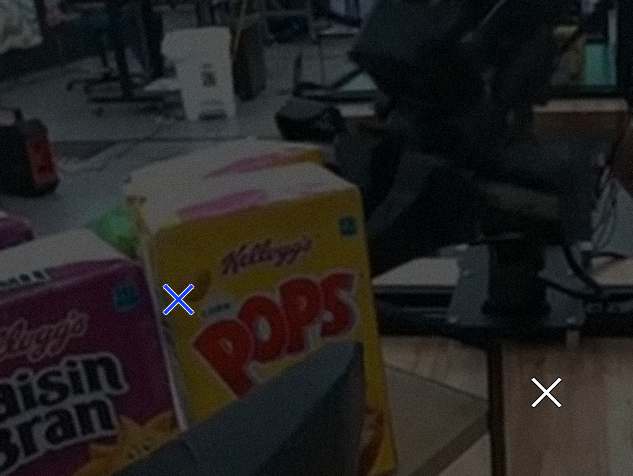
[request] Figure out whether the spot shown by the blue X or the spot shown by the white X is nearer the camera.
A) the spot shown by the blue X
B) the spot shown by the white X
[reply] A
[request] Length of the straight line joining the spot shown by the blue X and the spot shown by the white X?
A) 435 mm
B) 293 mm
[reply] A
